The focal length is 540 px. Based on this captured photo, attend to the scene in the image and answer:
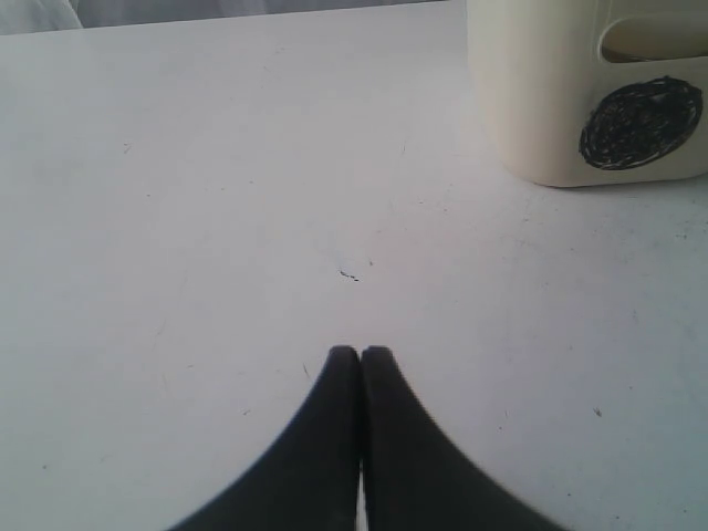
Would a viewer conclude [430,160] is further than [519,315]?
Yes

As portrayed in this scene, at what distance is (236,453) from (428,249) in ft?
0.53

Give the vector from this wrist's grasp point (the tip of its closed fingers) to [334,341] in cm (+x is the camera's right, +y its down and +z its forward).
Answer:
(-1.1, 2.1, 16.7)

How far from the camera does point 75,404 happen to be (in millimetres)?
271

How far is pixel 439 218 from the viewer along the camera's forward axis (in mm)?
355

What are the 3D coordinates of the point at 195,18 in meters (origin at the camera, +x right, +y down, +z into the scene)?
(-0.212, -0.299, 0.739)

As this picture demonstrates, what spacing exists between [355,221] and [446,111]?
15.7 cm

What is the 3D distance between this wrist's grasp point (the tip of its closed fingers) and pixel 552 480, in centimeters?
14.7

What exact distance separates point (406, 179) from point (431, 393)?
176mm

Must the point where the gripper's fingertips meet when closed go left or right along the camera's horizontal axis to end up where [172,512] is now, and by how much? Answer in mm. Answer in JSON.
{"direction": "left", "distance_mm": 76}

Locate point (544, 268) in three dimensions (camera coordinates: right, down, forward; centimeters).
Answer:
(11.1, 1.6, 31.5)

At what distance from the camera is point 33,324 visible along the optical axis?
31.5 centimetres

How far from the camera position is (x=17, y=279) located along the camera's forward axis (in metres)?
0.35

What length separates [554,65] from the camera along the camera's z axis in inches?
11.78

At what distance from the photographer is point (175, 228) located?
1.217 feet

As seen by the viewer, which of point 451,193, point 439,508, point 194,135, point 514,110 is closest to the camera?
point 439,508

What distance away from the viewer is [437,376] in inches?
10.45

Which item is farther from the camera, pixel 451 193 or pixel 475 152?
pixel 475 152

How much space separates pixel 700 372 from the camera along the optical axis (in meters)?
0.26

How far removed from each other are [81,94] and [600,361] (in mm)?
519

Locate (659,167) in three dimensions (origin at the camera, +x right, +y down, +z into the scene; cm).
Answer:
(18.9, -4.5, 33.9)

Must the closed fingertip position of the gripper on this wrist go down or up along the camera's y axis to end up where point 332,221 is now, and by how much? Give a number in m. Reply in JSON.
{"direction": "up", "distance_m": 0.045}

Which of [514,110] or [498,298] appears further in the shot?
[514,110]

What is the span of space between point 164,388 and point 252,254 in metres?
0.10

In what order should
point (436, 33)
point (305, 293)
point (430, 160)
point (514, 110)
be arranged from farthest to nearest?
point (436, 33) > point (430, 160) > point (514, 110) > point (305, 293)

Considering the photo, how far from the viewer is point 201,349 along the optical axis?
0.29m

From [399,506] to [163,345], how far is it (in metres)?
0.26
